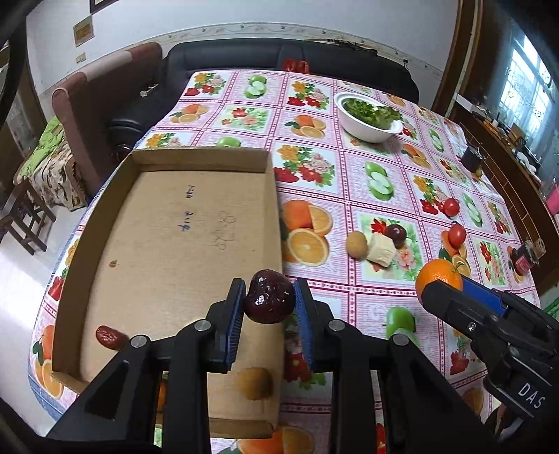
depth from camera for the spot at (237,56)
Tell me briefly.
Roughly 1.066 metres from the viewpoint.
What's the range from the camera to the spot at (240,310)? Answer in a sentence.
The depth is 0.100 metres.
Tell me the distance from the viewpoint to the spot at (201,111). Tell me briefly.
Close to 0.392 metres.
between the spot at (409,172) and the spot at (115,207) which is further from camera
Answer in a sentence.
The spot at (409,172) is further away.
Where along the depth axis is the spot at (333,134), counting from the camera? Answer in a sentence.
I'd say 0.369 metres.
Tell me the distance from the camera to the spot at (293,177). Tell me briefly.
Somewhere near 0.293 metres.
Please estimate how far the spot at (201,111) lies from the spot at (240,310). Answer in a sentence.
They're about 0.429 metres apart.
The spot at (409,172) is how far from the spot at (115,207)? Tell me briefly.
0.474 metres
